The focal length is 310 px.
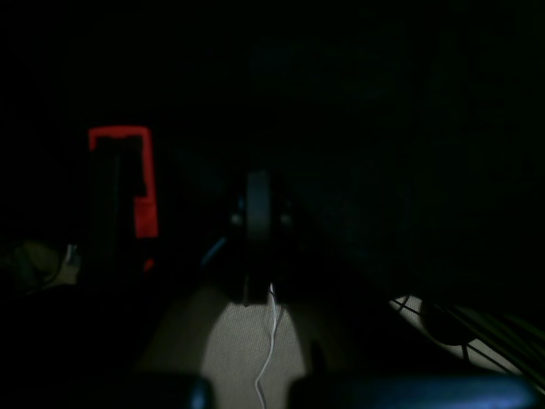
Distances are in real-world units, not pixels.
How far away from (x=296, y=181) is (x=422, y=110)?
0.246ft

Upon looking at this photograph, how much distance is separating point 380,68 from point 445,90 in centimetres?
3.7

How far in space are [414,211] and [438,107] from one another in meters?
0.056

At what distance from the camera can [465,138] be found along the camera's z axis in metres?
0.169

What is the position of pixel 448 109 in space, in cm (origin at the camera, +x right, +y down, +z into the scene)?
(9.2, -5.0, 16.6)

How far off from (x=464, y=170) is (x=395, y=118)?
4.8 cm

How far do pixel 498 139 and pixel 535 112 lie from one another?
2.3 cm

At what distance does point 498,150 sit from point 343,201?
8.8 centimetres

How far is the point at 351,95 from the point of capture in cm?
16.0

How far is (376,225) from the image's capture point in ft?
0.565

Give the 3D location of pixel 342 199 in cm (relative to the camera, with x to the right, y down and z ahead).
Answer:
(3.7, -0.3, 16.8)

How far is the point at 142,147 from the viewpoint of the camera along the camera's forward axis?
5.80 inches

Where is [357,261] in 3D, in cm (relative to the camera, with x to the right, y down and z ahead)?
(4.7, 3.2, 17.5)

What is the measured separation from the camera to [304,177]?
0.539ft

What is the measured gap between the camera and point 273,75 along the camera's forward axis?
15.5 centimetres

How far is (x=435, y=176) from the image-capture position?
0.171 m

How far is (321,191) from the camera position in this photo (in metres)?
0.166

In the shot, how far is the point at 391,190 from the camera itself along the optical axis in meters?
0.170
